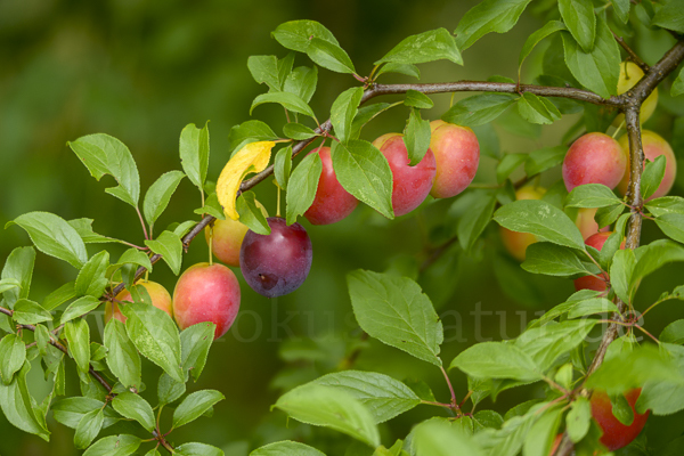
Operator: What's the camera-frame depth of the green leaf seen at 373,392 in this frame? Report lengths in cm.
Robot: 27.4 cm.
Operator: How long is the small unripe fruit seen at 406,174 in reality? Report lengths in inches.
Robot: 1.1 in.
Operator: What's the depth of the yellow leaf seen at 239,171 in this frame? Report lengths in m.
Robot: 0.273 m.
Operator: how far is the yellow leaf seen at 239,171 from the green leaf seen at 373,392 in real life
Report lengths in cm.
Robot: 8.9 cm.
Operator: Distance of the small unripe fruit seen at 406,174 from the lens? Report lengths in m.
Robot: 0.300 m.
